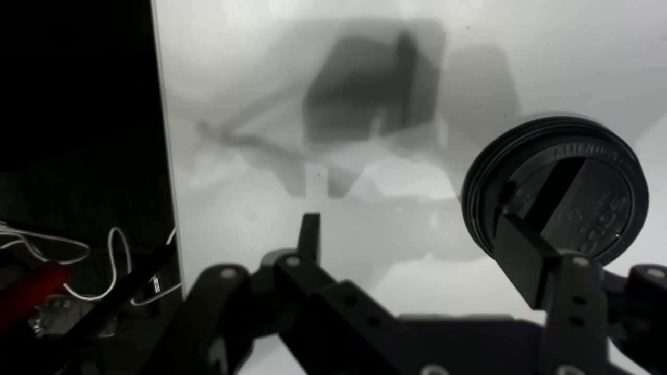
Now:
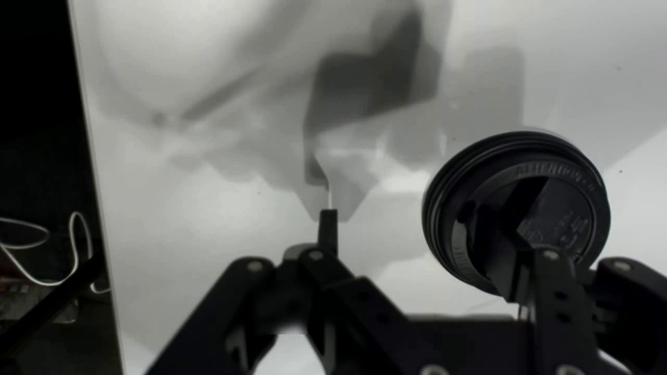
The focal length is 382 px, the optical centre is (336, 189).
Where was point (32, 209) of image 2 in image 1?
[73, 226]
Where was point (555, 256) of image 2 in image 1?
on the gripper
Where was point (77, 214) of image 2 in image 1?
[116, 230]
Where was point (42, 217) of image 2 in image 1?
[83, 234]
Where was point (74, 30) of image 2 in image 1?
[156, 29]
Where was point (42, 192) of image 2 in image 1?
[83, 210]
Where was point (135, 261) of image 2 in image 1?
[204, 244]
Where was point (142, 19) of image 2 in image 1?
[216, 15]
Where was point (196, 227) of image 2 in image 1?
[261, 209]
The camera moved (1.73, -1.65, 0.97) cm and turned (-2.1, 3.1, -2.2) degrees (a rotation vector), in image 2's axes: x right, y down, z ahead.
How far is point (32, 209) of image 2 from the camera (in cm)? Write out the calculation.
Match in image 1: (73, 226)
Lens distortion: small
Without the rotation = (73, 226) rotated by (2.1, -3.1, 2.2) degrees = (41, 202)
Shift in x = 41 - 32 = 9 px, too small to triangulate
Depth by eye: about 97.3 cm
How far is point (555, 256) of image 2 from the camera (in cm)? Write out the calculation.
Match in image 1: it moves with the camera, so can't triangulate
Depth by eye: about 12.2 cm
